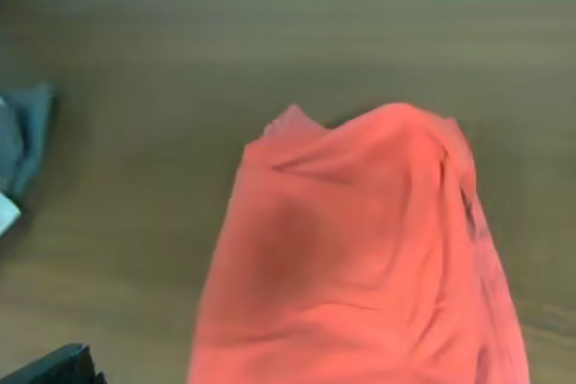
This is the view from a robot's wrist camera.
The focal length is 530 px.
- For alignment with the red cloth near (358, 370), what lateral step should the arm take?
- Right: 0.8 centimetres.
- How far does the TCP still need to travel forward to reach the level of the red cloth near (358, 370)?
(A) 35.1 centimetres
(B) 21.2 centimetres
- B
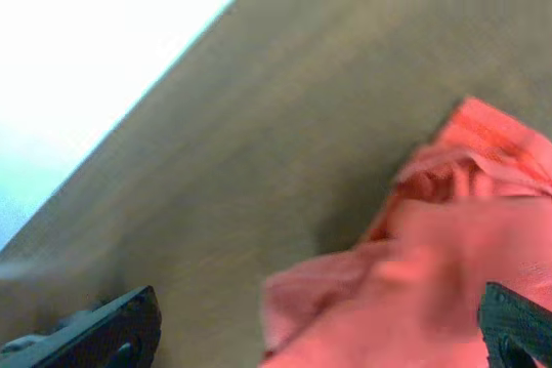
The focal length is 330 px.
- For alignment with the red cloth near (493, 215), what lateral step should the arm take?
(A) right: 10.0 centimetres
(B) left: 10.0 centimetres
- A
- How far does the TCP still need to travel forward to reach the level of the red cloth near (493, 215)?
(A) 18.1 centimetres
(B) 9.5 centimetres
- B
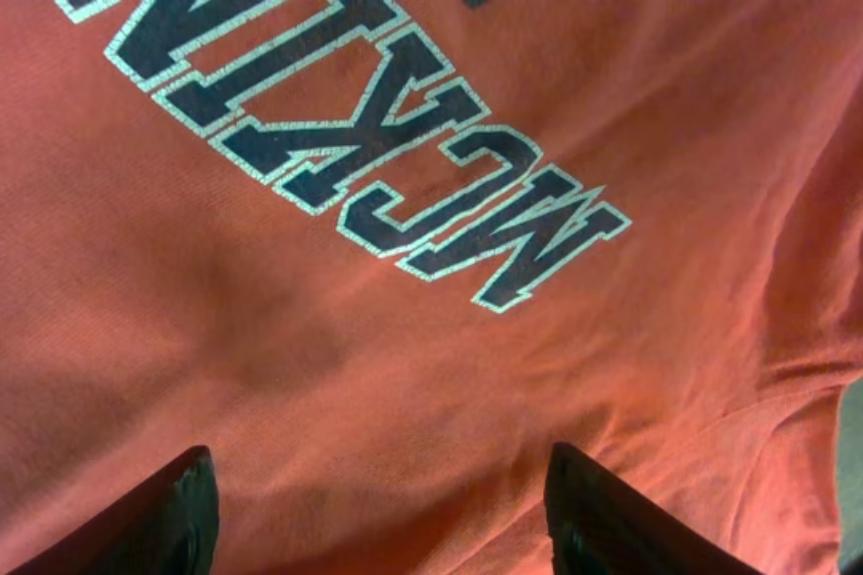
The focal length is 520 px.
- For alignment with the red cloth near (130, 313), what lateral step should the arm take?
(A) right: 4.8 centimetres
(B) left: 4.8 centimetres
- B
- How far does the TCP still need to travel forward to reach the level of the red cloth near (130, 313)?
- 1.6 centimetres.
